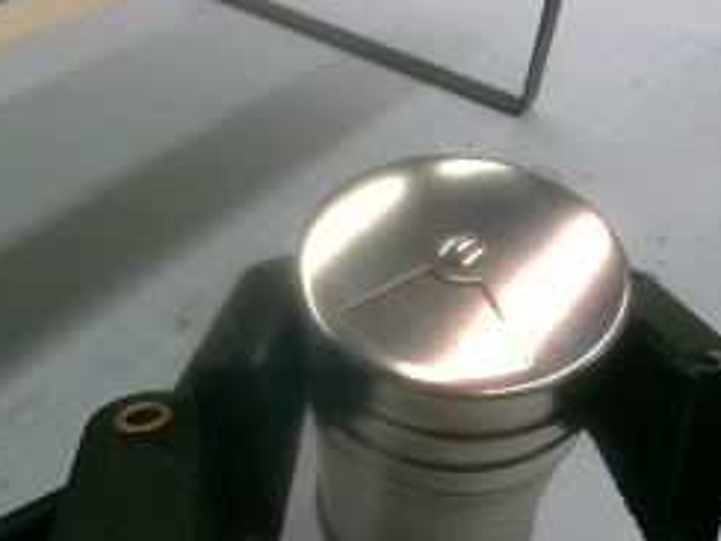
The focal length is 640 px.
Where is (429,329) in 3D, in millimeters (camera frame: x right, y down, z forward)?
(7, 6, 62)

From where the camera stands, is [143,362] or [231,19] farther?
[231,19]

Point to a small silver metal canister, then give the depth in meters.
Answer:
(444,373), 0.059 meters

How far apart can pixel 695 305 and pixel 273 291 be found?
0.180 m

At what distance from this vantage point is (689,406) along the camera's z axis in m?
0.067

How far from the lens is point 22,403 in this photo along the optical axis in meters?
0.182

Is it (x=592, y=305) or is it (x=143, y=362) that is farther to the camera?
(x=143, y=362)

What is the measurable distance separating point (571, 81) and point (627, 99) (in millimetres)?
28

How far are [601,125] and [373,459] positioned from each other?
25.8 centimetres

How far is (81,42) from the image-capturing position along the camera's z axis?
33.0 cm

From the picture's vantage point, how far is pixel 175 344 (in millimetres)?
198

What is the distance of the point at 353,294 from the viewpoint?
0.065 m

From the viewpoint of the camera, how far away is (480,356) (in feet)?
0.198

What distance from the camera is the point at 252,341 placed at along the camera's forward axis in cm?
7.1

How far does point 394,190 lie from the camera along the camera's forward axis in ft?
0.249

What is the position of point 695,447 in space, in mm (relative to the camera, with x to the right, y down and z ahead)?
(37, 20, 69)

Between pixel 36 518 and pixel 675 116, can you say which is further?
pixel 675 116

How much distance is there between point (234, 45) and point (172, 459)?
0.995 ft
